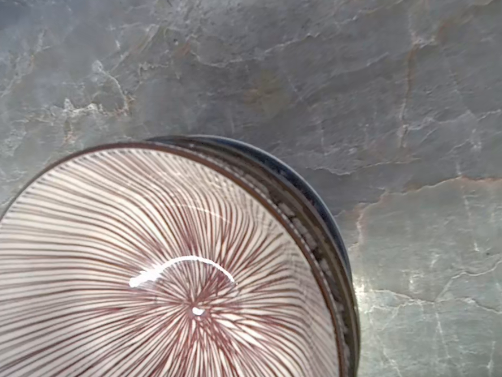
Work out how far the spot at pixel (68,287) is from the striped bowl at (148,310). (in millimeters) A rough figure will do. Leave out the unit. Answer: 30
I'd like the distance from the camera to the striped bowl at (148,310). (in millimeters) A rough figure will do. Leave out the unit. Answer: 145
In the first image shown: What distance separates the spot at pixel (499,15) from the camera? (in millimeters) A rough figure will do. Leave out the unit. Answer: 173
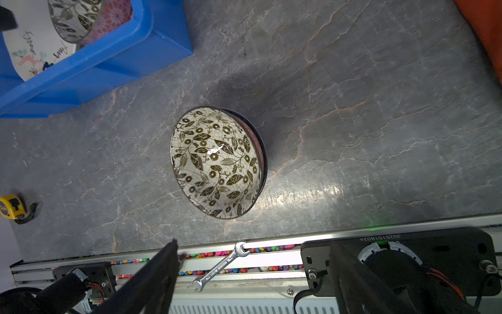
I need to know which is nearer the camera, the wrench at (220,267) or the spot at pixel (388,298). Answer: spot at pixel (388,298)
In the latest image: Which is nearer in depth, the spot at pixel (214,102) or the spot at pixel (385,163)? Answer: spot at pixel (385,163)
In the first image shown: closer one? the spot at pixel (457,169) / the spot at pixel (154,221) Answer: spot at pixel (154,221)
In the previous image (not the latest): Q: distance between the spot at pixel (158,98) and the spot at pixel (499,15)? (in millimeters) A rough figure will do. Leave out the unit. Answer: 160
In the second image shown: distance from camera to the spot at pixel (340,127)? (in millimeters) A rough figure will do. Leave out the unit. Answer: 215
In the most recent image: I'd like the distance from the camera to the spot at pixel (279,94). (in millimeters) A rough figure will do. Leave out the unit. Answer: 230
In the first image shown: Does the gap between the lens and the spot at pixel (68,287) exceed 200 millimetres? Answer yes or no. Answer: no
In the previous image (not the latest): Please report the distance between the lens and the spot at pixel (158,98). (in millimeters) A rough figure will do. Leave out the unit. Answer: 199
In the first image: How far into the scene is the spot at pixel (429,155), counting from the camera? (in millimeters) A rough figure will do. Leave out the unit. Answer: 184
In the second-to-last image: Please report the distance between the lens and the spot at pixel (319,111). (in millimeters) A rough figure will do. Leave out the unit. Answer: 189
